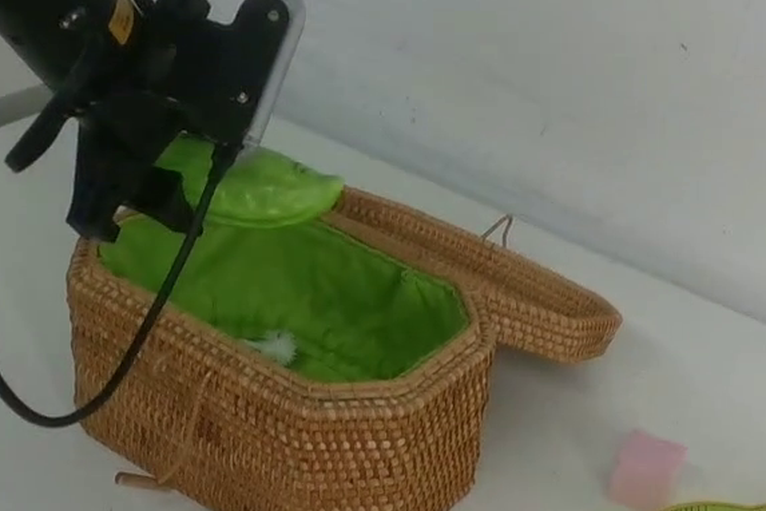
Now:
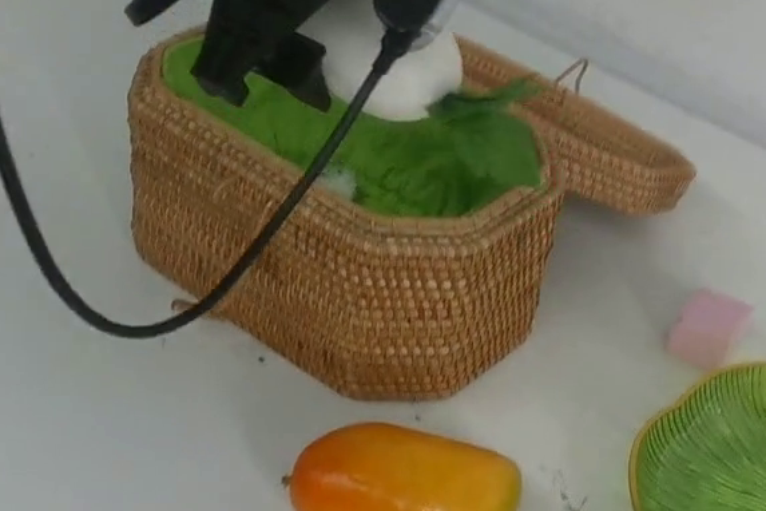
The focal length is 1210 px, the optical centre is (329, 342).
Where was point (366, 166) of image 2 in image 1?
[305, 328]
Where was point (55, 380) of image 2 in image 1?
out of view
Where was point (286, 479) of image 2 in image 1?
out of view
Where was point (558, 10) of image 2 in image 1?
[482, 169]
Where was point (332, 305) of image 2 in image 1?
[274, 469]
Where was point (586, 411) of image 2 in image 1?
out of view
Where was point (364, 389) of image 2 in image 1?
out of view
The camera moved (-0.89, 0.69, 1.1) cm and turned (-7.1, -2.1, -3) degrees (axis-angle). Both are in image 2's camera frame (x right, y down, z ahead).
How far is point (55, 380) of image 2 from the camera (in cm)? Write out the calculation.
Same point in image 1: out of view, so can't triangulate
Estimated depth: about 72.3 cm
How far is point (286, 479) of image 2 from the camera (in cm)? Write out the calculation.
Same point in image 1: out of view, so can't triangulate
Estimated depth: about 64.6 cm
